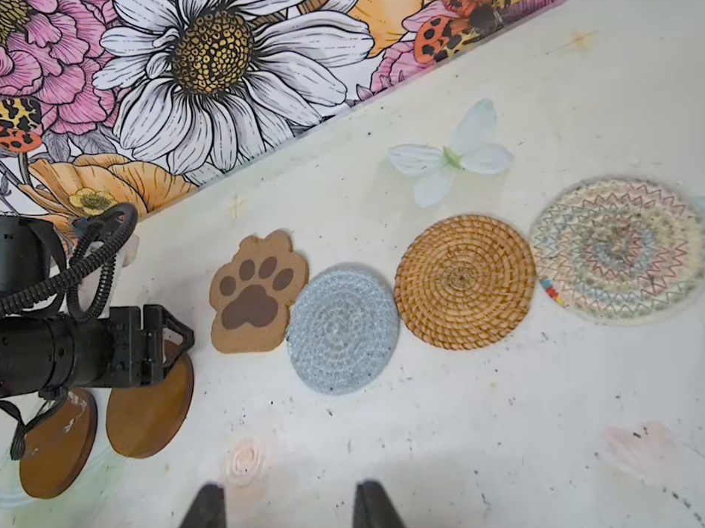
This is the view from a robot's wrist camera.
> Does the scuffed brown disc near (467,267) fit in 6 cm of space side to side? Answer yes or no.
no
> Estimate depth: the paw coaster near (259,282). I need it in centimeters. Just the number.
50.5
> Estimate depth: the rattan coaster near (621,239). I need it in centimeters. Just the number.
34.4
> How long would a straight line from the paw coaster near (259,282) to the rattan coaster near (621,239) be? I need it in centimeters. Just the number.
30.8
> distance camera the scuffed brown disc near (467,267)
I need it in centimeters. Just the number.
39.5
